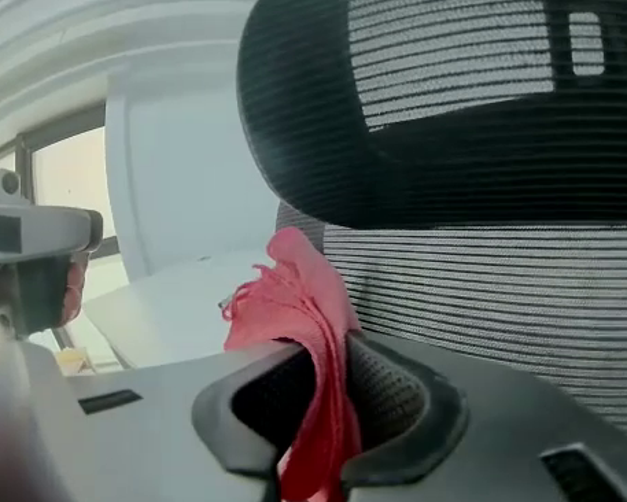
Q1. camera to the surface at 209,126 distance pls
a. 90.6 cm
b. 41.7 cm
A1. a

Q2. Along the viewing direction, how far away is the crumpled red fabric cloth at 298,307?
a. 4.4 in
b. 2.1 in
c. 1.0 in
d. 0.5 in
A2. a

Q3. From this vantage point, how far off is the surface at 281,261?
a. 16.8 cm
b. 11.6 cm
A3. b

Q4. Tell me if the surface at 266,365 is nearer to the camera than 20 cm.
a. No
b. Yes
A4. b

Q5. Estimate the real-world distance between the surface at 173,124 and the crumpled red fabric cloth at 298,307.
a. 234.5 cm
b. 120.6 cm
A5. b

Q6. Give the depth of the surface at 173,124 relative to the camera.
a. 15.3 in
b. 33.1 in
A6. b

